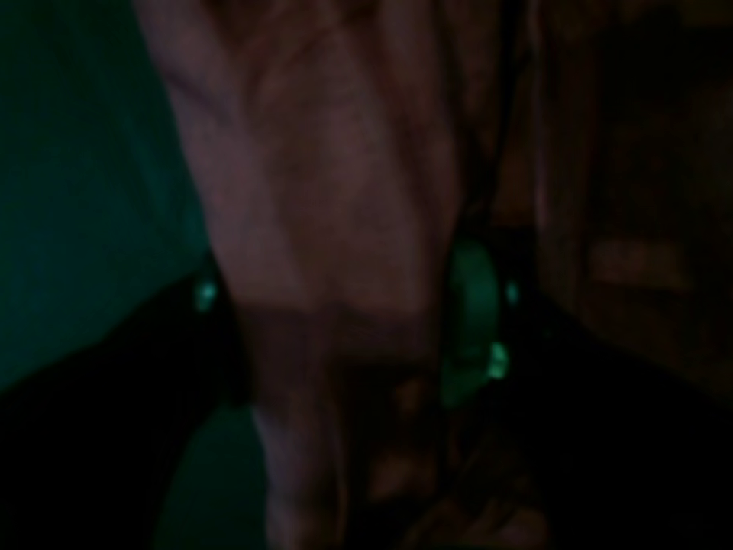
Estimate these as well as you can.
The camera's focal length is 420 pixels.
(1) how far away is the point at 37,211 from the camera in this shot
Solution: about 164 mm
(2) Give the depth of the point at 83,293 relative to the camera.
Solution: about 174 mm
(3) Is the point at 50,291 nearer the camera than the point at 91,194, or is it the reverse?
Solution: the point at 91,194
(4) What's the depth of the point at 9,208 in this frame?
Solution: about 166 mm
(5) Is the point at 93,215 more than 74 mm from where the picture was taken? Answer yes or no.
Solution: yes
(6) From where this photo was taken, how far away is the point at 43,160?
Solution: about 153 mm
